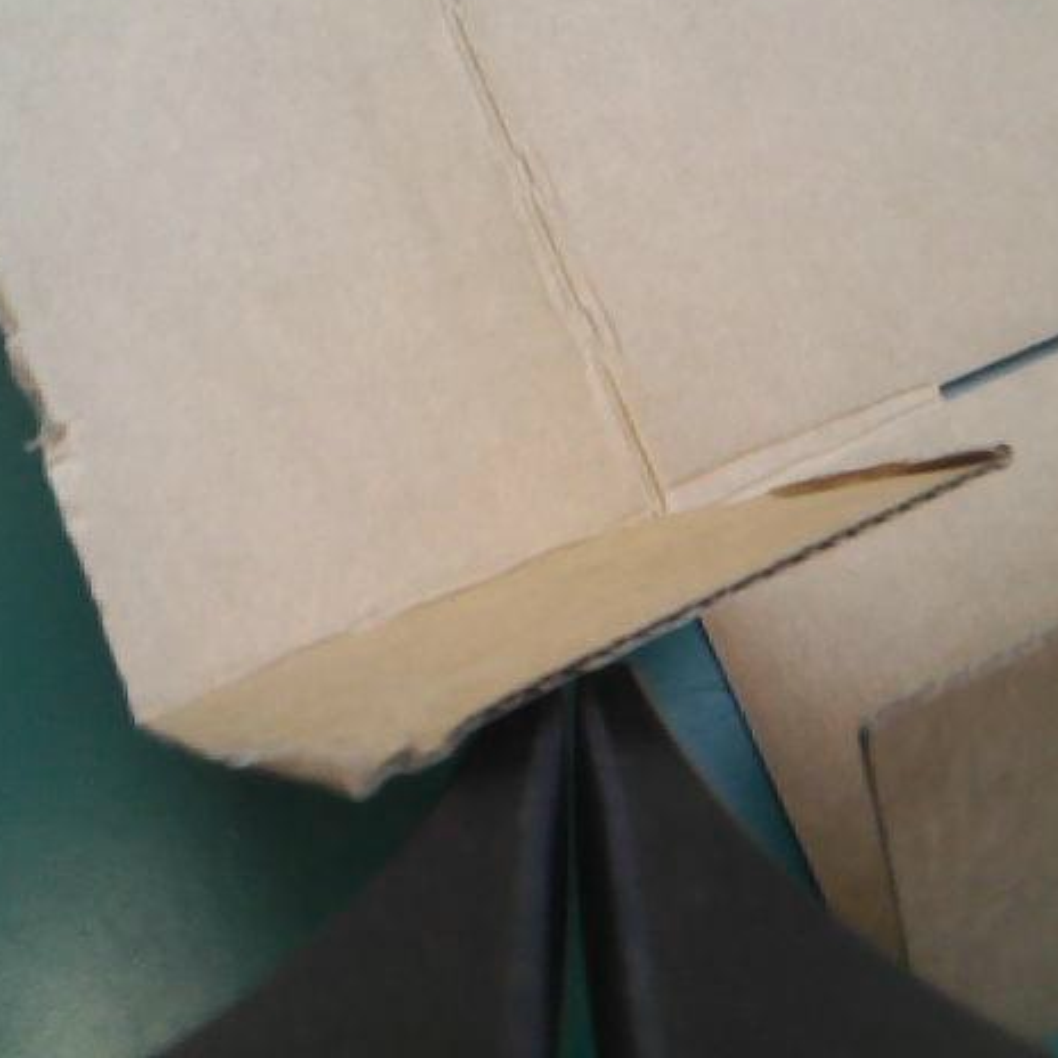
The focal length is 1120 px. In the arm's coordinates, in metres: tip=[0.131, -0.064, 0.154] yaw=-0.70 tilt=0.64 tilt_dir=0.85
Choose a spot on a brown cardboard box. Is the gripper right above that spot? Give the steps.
Brown cardboard box: pixel (434, 295)
Spot straight below the gripper: (562, 758)
Offset right in the picture ≈ -0.022 m
Offset up in the picture ≈ 0.086 m
Picture right, in the arm's axes = (cos(yaw), sin(yaw)) = (cos(-0.70), sin(-0.70)) = (0.765, -0.644)
Picture up, in the arm's axes = (-sin(yaw), cos(yaw)) = (0.644, 0.765)
Move = offset right · picture right + offset up · picture up = -0.022 · (0.765, -0.644) + 0.086 · (0.644, 0.765) = (0.039, 0.080) m
Target = tip + move = (0.131, -0.064) + (0.039, 0.080) = (0.170, 0.016) m
Distance to move = √(0.039² + 0.080²) = 0.089 m
Lined up (within 0.02 m)? 0.089 ≥ 0.02, so no
